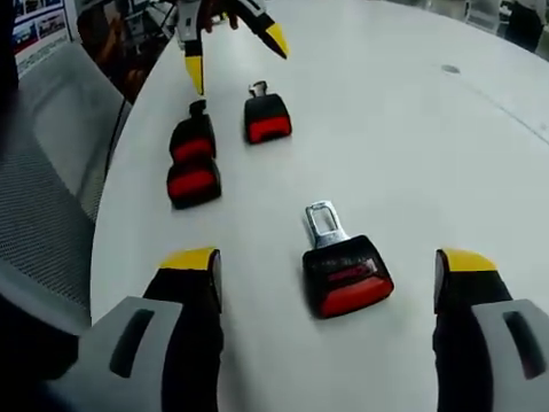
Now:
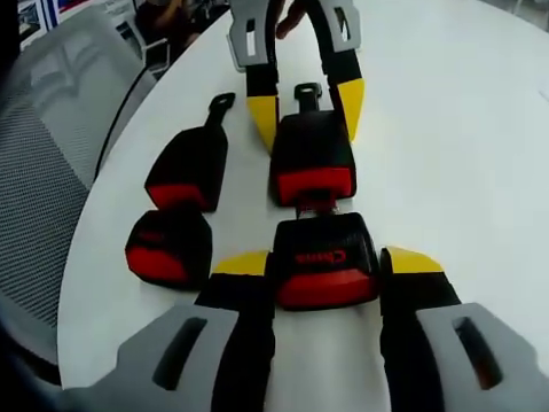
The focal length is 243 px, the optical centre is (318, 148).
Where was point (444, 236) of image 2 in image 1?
[354, 139]
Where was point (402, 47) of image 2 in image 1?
[318, 51]
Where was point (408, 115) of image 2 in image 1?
[324, 90]
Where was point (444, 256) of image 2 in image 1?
[356, 147]
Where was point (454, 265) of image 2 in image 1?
[364, 150]
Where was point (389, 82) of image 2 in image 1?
[310, 74]
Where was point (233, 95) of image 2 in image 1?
[204, 101]
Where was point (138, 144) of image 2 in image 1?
[138, 142]
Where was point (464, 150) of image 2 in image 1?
[362, 101]
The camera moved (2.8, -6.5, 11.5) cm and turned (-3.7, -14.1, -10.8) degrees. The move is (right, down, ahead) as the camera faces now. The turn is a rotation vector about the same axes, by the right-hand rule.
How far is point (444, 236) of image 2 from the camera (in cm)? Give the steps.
Match in image 1: (354, 139)
Lens distortion: too large to triangulate
Estimated depth ≈ 12.5 cm
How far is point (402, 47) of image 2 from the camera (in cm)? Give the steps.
Match in image 1: (318, 51)
Lens distortion: too large to triangulate
Estimated depth ≈ 33.3 cm
